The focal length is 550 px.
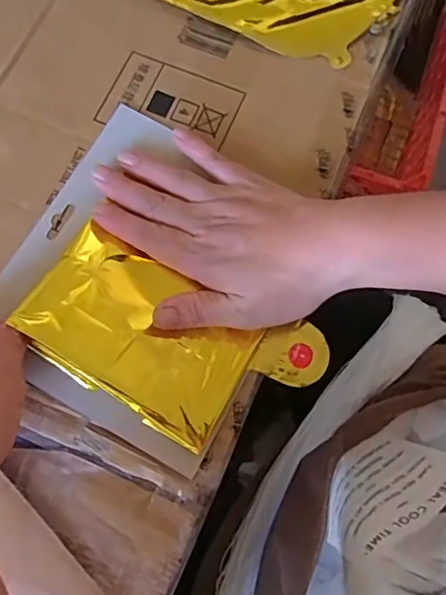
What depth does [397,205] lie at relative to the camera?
320 millimetres

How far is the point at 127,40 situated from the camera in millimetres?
394

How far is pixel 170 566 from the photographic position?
29.8 cm

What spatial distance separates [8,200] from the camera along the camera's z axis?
0.351 m

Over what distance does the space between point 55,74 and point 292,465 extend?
0.362 m

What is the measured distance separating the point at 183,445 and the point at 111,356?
0.065 m

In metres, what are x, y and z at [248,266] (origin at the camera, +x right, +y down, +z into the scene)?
(0.013, -0.018, 0.312)

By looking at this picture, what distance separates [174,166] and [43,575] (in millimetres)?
251

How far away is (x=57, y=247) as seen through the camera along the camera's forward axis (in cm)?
34.1

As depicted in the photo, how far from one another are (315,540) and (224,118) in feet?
0.995

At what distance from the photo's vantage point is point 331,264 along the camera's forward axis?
30.4 centimetres

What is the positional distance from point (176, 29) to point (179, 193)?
143 mm

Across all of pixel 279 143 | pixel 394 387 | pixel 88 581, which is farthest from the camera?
pixel 394 387

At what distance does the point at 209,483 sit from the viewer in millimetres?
316

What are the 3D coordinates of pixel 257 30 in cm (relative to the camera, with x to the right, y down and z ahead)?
(2.4, -20.1, 41.0)

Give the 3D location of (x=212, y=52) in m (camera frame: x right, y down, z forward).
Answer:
(-0.009, -0.181, 0.400)

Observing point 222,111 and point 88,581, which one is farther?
point 222,111

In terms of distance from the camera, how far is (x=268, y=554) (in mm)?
389

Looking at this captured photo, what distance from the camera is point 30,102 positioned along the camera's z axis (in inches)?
14.79

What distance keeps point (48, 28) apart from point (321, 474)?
389 millimetres

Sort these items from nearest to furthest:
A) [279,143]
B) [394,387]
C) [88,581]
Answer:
1. [88,581]
2. [279,143]
3. [394,387]

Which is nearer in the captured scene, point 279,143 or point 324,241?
point 324,241
